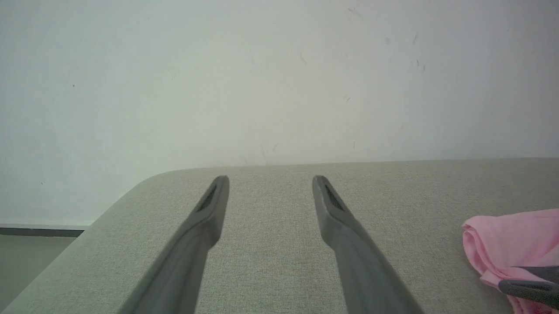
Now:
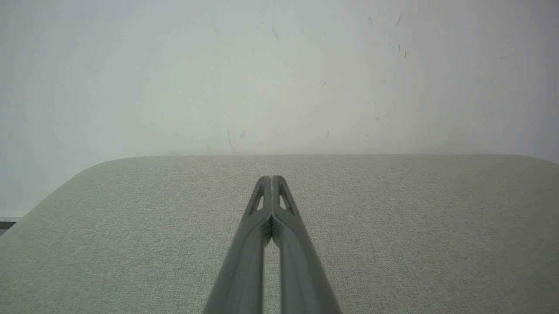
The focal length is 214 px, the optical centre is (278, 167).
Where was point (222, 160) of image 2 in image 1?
[260, 169]
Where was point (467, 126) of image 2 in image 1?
[494, 131]
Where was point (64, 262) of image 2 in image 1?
[144, 246]
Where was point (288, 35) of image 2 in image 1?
[314, 59]
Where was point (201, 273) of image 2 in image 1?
[255, 253]
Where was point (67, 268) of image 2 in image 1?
[147, 250]
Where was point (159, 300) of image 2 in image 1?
[223, 271]
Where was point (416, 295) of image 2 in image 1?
[441, 271]
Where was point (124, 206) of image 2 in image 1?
[185, 205]
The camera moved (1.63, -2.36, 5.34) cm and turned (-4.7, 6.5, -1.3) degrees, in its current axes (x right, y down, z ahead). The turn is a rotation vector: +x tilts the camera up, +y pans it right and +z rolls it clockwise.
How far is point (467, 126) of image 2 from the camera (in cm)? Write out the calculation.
In image 1: (494, 131)
Lens distortion: too large to triangulate
Depth ≈ 57.2 cm
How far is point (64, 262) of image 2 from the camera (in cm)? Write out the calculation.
In image 1: (144, 246)
Lens distortion: too large to triangulate
Depth ≈ 22.6 cm
